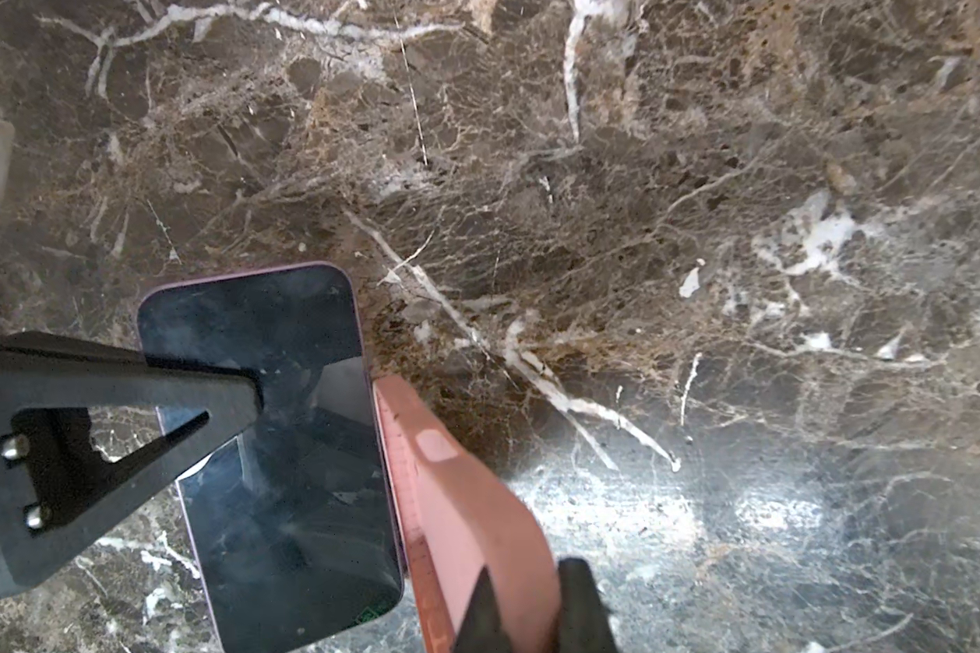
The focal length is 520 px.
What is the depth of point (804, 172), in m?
0.185
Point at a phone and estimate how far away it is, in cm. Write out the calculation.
Position in the image: (289, 514)
Edge pixels: (238, 275), (309, 643)
Size in the image = sqrt((309 - 238)**2 + (643 - 275)**2) = 375 px
Physical size ~ 13.9 cm
Distance = focal length * physical size / size in the image = 520 * 13.9 / 375 = 19.3 cm
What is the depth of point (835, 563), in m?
0.193
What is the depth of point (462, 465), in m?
0.107
